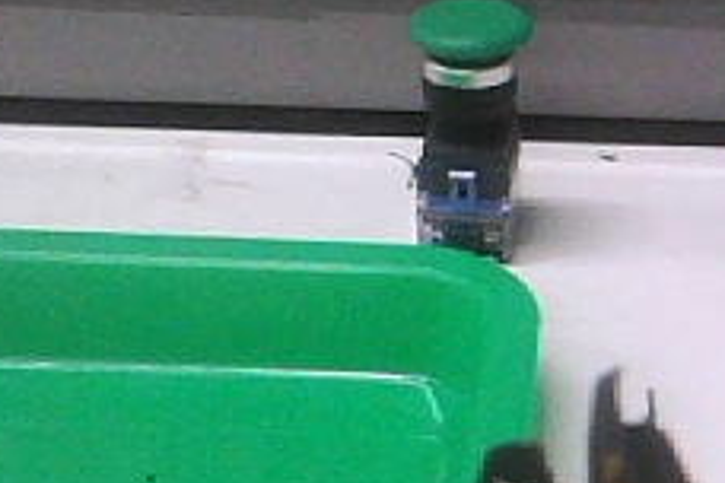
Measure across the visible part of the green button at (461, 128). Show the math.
Physical size ≈ 2.9 cm
Edges: (424, 128), (519, 128)
Size in pixels = 519 - 424 = 95 px
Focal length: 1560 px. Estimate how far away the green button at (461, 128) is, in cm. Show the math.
Depth = focal length * physical size / size in pixels = 1560 * 2.9 / 95 = 47.6 cm
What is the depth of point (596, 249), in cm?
49.8
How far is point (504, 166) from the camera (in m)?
0.48
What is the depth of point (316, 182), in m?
0.53
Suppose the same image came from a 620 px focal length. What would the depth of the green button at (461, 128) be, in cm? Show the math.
Depth = focal length * physical size / size in pixels = 620 * 2.9 / 95 = 18.9 cm
